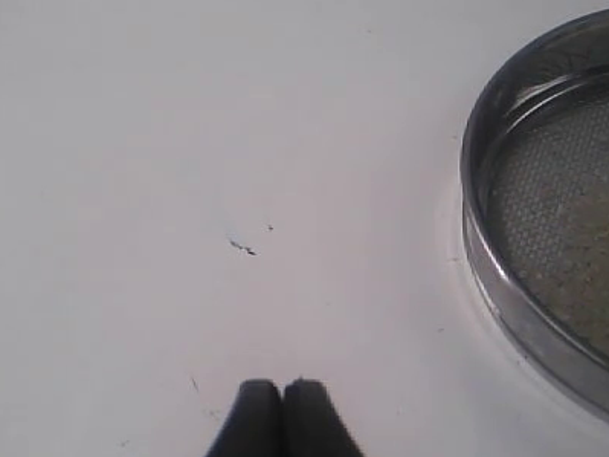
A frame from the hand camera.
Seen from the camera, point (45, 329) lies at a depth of 0.325m.
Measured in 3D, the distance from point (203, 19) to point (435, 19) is 0.137m.
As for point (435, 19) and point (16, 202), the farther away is point (435, 19).
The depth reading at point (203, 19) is 0.452m.
